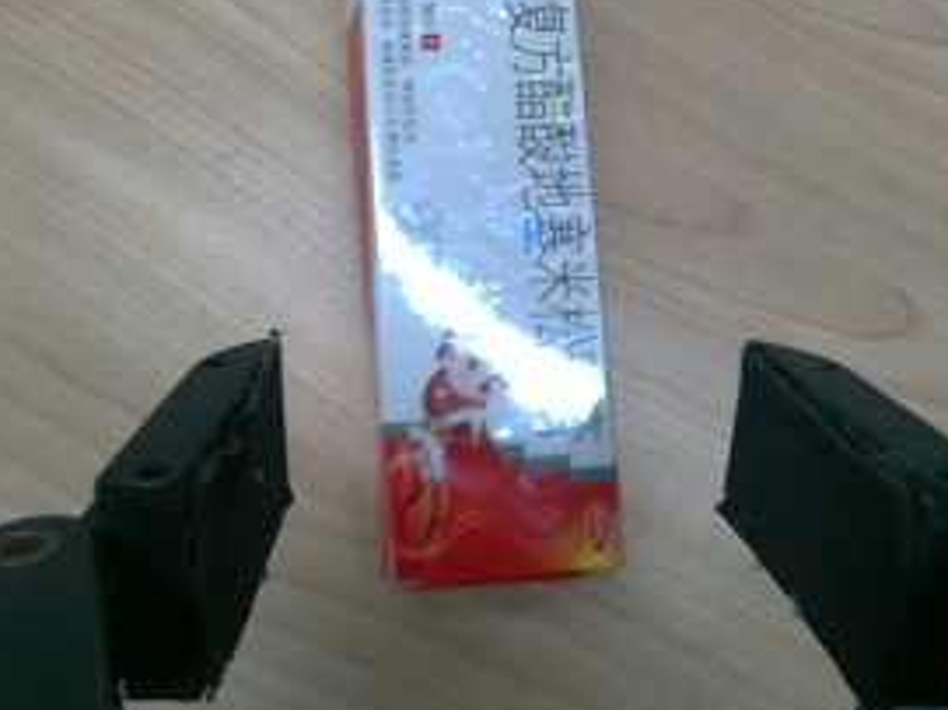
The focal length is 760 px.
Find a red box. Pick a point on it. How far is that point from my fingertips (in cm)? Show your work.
Where the fingertips would meet: pixel (503, 386), depth ≈ 11.2 cm
Red box: pixel (491, 253), depth ≈ 13.4 cm
Forward = object depth − fingertip depth = 13.4 − 11.2 = 2.2 cm
Right of the fingertips ≈ 0.0 cm
Down from the fingertips ≈ -2.2 cm
Distance = √(forward² + right² + down²) = √(2.2² + 0.0² + (-2.2)²) = 3.1 cm
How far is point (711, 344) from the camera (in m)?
0.157
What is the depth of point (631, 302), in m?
0.158
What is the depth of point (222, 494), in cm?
7.6
